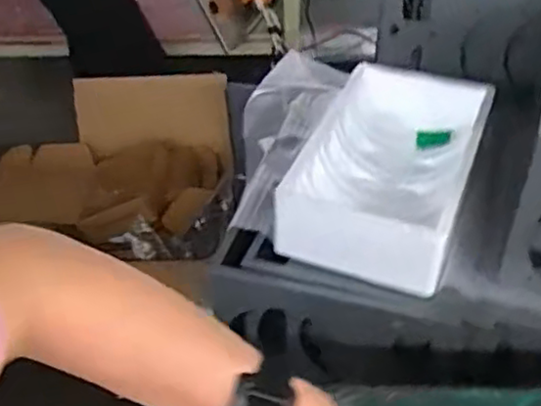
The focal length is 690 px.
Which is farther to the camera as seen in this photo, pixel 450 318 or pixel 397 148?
pixel 397 148

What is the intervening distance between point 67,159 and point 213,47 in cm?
56.6

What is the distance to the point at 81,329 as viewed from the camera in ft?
1.173

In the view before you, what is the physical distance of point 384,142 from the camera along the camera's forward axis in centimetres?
127.1

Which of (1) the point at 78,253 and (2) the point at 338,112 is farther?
(2) the point at 338,112

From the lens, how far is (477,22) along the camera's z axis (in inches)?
53.57

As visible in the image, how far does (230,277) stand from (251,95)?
0.560 meters

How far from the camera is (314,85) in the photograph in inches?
57.99

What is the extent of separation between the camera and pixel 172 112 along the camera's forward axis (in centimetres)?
197.2

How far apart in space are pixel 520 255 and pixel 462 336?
0.143m

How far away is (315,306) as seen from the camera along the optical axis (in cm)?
108.0

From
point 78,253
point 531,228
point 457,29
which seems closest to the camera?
point 78,253

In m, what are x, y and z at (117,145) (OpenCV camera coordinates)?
(-0.448, -0.169, 2.017)

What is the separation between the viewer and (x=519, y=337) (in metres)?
1.005

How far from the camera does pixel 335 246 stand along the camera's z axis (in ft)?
3.449

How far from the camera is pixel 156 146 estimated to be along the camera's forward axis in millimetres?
2035

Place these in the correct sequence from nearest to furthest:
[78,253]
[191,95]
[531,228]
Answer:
1. [78,253]
2. [531,228]
3. [191,95]

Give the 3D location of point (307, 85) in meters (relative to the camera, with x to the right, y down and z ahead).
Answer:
(0.079, -0.251, 1.482)

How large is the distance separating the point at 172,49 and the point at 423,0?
1.027 m

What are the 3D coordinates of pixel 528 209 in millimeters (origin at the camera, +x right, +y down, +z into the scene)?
(340, 9, 921)

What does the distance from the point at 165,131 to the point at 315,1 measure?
103.8 centimetres

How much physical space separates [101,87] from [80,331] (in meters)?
1.671

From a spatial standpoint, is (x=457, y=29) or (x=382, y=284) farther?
(x=457, y=29)
